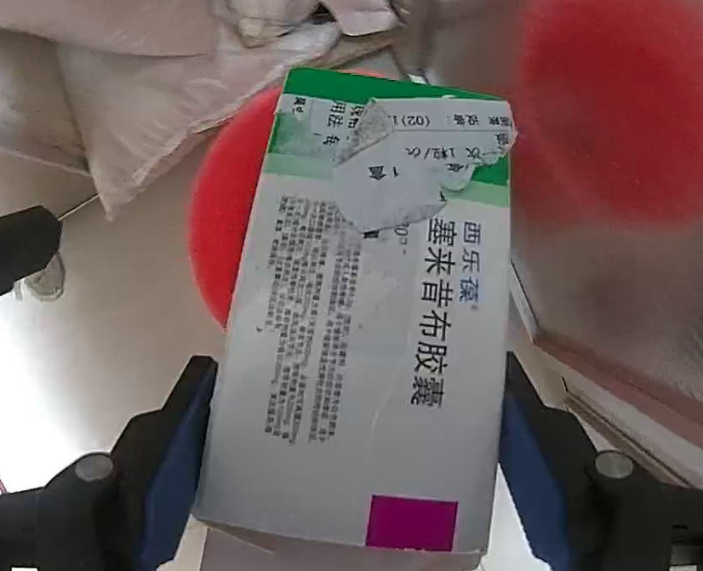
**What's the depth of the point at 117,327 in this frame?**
59.5 cm

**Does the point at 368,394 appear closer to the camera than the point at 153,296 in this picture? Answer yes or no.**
yes

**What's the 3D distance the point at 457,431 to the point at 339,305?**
3.3 cm

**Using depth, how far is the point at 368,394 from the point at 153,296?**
54.9 cm

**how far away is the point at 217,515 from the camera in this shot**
8.7 cm

